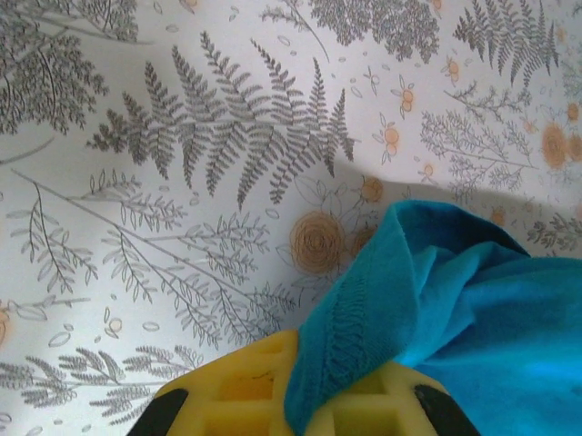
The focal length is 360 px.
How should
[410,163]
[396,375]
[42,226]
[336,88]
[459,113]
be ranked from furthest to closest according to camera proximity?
[459,113], [410,163], [336,88], [42,226], [396,375]

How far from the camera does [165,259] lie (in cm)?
18.5

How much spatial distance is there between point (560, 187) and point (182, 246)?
37.2 cm

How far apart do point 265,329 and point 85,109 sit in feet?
0.49

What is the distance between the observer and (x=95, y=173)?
0.564 ft

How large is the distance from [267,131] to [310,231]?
0.07m

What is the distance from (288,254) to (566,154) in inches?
13.11

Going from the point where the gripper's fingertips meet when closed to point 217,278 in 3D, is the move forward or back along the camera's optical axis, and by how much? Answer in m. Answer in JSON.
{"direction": "forward", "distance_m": 0.103}

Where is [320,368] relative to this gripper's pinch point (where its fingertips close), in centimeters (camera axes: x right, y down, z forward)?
(0.3, -0.4, -2.3)

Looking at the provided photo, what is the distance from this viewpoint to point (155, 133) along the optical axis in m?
0.18

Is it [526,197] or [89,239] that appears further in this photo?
[526,197]

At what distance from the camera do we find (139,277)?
17.9cm

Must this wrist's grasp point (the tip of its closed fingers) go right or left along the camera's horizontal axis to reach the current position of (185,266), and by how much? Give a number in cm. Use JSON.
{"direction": "left", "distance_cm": 6.0}

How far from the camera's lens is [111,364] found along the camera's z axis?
0.17 meters

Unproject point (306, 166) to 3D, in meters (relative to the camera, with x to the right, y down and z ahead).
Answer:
(0.008, -0.033, 0.225)

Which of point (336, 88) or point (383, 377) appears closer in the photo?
point (383, 377)

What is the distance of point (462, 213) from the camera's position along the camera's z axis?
0.27 meters

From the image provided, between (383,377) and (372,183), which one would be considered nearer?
(383,377)

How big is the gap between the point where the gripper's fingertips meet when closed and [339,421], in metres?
0.04

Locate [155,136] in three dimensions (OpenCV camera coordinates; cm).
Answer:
(-7.3, -4.3, 18.5)

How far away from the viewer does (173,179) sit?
7.41 inches

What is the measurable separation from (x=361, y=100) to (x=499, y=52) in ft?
0.57

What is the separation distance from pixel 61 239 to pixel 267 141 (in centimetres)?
12.0

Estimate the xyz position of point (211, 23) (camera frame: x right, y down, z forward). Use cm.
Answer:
(-4.7, -11.2, 20.1)

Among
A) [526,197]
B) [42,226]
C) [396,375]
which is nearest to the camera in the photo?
[396,375]

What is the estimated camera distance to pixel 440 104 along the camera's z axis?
28.2cm

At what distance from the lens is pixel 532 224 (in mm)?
330
